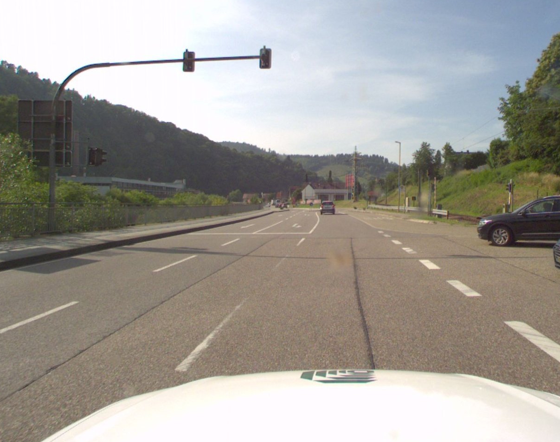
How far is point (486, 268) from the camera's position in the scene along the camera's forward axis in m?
9.68

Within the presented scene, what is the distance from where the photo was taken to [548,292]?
278 inches

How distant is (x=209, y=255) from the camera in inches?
528

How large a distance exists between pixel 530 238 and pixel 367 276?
24.9ft

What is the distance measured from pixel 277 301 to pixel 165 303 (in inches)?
66.7

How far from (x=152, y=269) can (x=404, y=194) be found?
135 feet

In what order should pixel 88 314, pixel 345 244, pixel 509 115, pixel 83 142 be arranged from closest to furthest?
pixel 88 314, pixel 345 244, pixel 83 142, pixel 509 115

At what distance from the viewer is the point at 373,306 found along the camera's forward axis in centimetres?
649

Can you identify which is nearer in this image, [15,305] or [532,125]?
[15,305]

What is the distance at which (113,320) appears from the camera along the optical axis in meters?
6.23

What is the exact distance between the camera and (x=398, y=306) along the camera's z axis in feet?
21.1

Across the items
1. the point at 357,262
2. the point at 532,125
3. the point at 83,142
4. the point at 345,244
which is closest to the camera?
the point at 357,262

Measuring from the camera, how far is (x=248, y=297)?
24.6 ft

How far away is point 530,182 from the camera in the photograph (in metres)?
44.0

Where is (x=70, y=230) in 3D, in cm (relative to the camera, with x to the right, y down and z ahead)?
(-824, 36, 1928)

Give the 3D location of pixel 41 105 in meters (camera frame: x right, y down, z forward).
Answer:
(-9.05, -4.44, 18.43)

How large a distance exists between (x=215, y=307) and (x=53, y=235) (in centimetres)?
1364

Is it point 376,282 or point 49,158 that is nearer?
point 376,282

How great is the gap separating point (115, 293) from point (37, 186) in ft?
47.9

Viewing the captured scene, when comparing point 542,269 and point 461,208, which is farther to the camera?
point 461,208

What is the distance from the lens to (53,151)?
59.9 feet

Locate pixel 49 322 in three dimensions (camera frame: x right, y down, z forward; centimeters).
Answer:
(-290, 128, 626)

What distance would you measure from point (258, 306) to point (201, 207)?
3165cm
